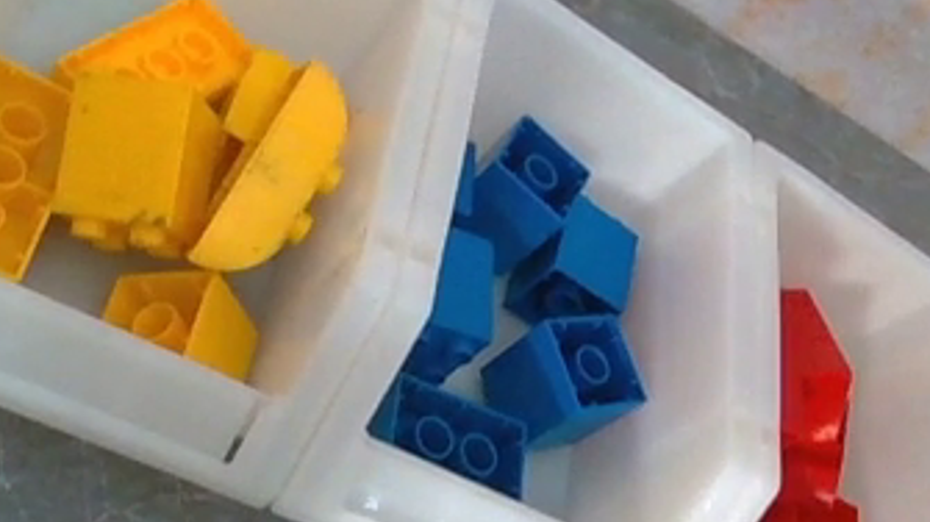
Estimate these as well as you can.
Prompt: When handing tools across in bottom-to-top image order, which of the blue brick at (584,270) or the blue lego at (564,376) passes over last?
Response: the blue brick

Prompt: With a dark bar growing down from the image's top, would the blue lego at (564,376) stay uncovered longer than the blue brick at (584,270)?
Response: yes

